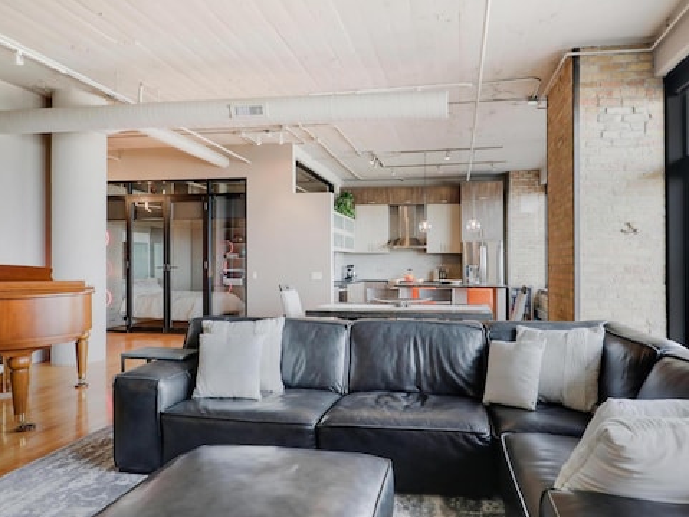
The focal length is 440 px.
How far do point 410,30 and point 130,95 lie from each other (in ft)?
10.8

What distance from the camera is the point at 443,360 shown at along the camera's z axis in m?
2.65

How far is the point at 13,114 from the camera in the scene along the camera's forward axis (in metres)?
4.83

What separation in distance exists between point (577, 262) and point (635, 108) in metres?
1.42

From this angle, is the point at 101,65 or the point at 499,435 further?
the point at 101,65

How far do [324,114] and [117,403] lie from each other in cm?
287

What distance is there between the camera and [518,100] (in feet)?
16.2

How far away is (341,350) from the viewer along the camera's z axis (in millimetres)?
2866

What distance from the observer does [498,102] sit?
16.6 feet

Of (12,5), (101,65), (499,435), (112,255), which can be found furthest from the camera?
(112,255)

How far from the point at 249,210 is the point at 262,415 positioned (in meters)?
5.24

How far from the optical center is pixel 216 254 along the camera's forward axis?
7.48 meters

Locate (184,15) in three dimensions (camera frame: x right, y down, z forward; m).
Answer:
(-1.20, -1.86, 3.50)

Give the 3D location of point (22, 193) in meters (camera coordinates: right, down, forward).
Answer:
(-3.51, -0.71, 5.22)

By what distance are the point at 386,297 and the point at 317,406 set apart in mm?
6965

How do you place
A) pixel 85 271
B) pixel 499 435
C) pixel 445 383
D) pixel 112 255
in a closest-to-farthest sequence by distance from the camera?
1. pixel 499 435
2. pixel 445 383
3. pixel 85 271
4. pixel 112 255

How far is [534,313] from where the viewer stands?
25.8 feet

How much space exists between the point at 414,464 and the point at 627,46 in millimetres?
3846

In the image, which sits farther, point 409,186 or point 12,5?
point 409,186

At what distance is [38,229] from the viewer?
5.40 m

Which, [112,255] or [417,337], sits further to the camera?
[112,255]

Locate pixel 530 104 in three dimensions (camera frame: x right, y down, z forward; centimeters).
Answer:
(224, -185, 505)

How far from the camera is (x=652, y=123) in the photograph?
11.5ft
